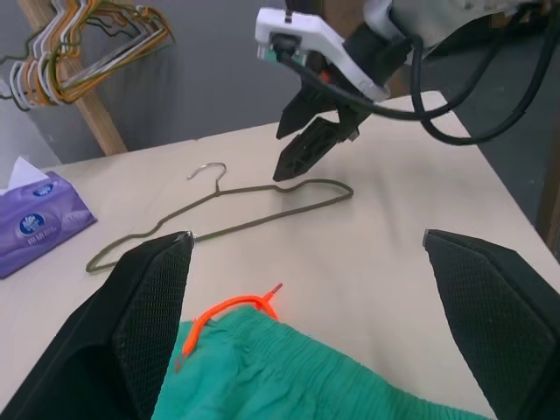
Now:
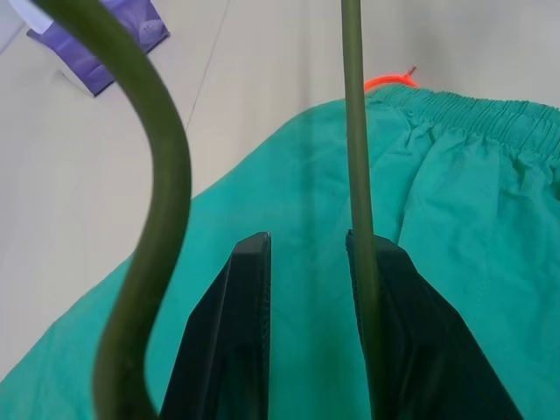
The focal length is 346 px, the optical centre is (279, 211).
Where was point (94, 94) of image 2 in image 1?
[2, 277]
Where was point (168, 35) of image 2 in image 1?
[95, 221]
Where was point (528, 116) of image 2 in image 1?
[344, 375]
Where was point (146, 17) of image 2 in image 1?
[72, 209]
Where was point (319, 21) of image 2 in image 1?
[214, 225]
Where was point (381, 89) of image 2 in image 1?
[231, 314]
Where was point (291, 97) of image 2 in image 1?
hidden
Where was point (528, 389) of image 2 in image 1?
out of view
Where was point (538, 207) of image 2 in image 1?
out of view
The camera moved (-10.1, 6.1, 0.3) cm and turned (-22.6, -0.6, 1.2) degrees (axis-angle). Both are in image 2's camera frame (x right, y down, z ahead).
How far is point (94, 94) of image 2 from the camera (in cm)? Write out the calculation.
Match in image 1: (2, 277)
Lens distortion: small
Corrected for the turn = (2, 277) rotated by (22.6, 0.6, -1.2) degrees = (8, 145)
Shift in x = 8 − 94 = -86 px
Pixels from centre = 8 − 279 = -271 px
Depth = (focal length × move right − pixels from centre × move ahead) / shift = (346 × (-10.1) − (-271) × 0.3) / (-86) = (-3494.6 − (-81.3)) / (-86) = -3413.3 / (-86) = 39.7 cm
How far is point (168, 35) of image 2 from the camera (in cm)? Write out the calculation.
Match in image 1: (95, 221)
Lens distortion: small
Corrected for the turn = (95, 221) rotated by (22.6, 0.6, -1.2) degrees = (86, 83)
Shift in x = 86 − 168 = -82 px
Pixels from centre = 86 − 279 = -193 px
Depth = (focal length × move right − pixels from centre × move ahead) / shift = (346 × (-10.1) − (-193) × 0.3) / (-82) = (-3494.6 − (-57.9)) / (-82) = -3436.7 / (-82) = 41.9 cm
